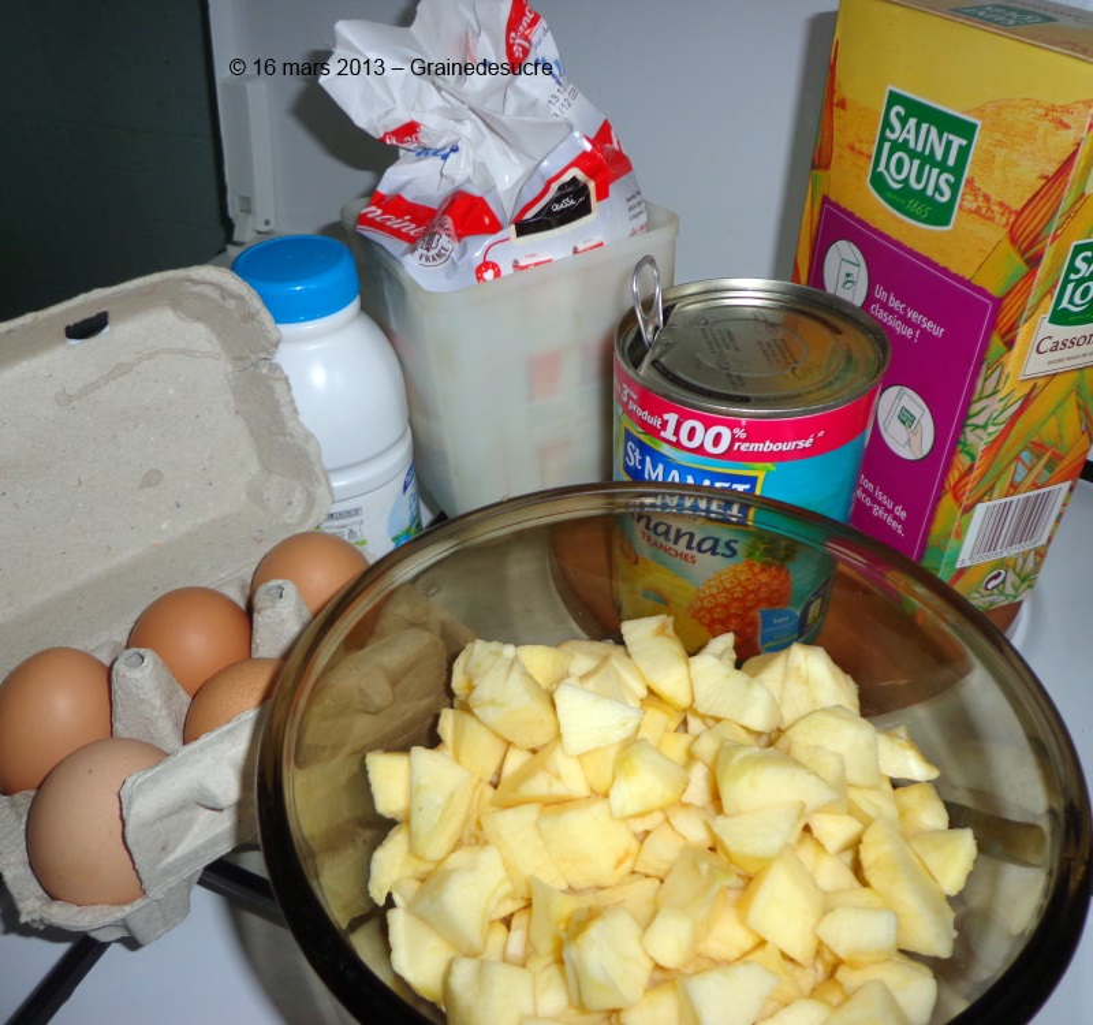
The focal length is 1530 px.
closer one? the chopped apple piece at (907, 890) / the white plastic bottle Answer: The chopped apple piece.
What's the range from the camera to the brown egg at (86, 824) in centimeters? Round it. Answer: 44 centimetres.
How far back is the plastic storage container at (511, 365) relative to the canned pineapple tin at (739, 444), as seen by the camera in centimeters? Round it. Answer: 9 centimetres.
What is the distance between the camera and the metal can lid at (756, 349) in centimeters? Round it. Answer: 49 centimetres.
